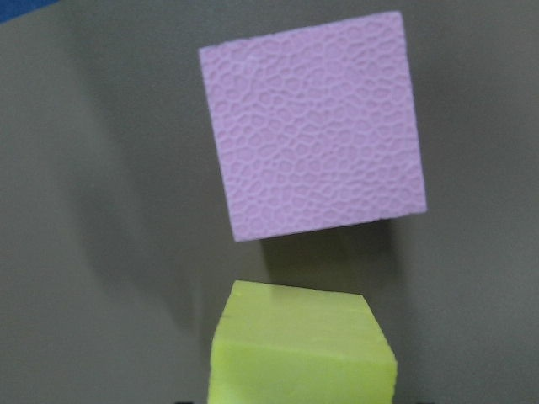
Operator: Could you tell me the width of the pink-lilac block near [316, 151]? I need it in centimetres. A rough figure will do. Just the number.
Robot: 6
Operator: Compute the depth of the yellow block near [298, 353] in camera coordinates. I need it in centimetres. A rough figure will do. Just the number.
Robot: 13
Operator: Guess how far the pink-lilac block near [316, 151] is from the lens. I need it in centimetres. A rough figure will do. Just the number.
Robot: 12
